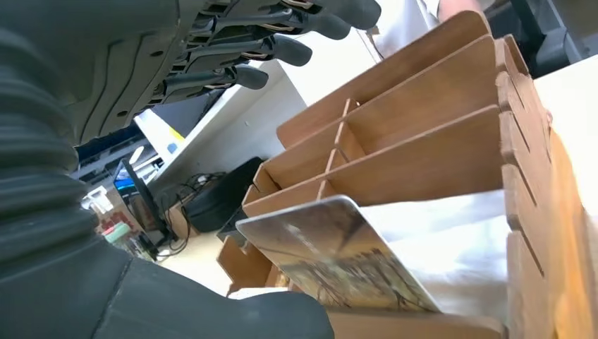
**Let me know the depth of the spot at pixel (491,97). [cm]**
16.6 cm.

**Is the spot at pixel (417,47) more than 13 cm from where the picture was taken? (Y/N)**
Y.

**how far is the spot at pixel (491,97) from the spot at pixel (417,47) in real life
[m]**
0.054 m.

